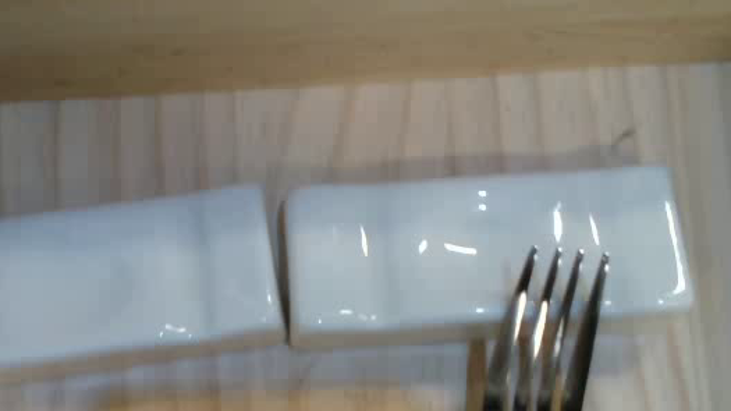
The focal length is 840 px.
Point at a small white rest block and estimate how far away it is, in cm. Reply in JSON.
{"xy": [411, 261], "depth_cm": 22.0}
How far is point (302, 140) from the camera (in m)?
0.24
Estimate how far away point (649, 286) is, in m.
0.22
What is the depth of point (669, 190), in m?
0.23
